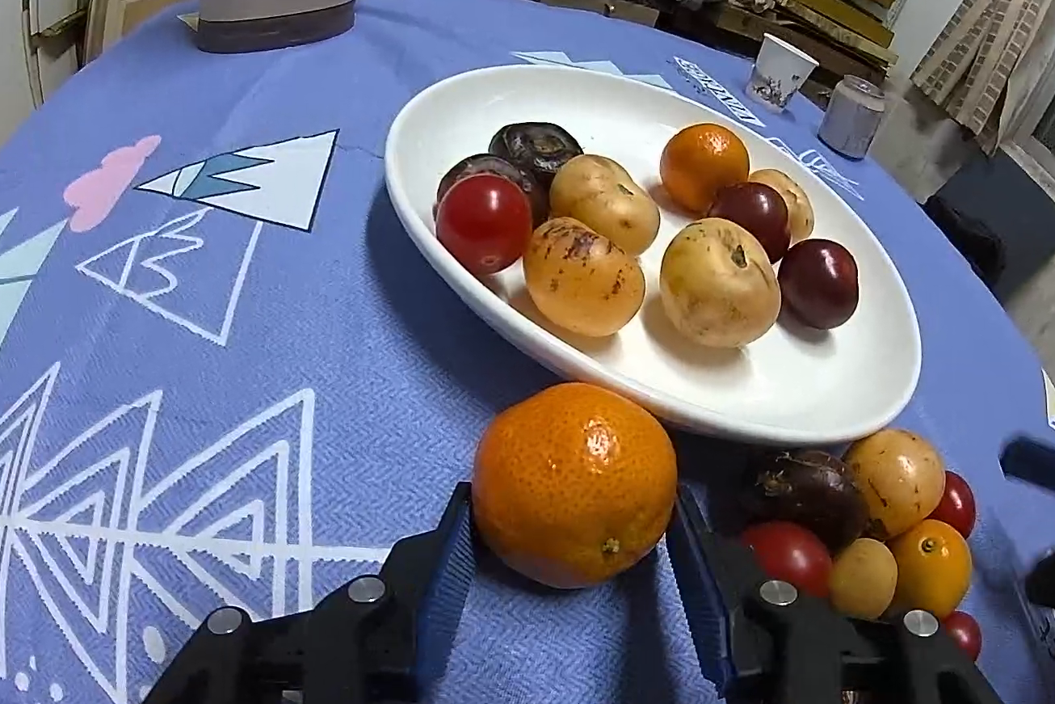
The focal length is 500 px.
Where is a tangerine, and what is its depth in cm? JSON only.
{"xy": [575, 483], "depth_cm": 9.5}
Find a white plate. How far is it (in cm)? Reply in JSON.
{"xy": [815, 387], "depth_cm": 18.9}
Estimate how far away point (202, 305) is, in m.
0.137
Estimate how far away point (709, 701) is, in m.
0.109
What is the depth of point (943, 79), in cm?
106.0
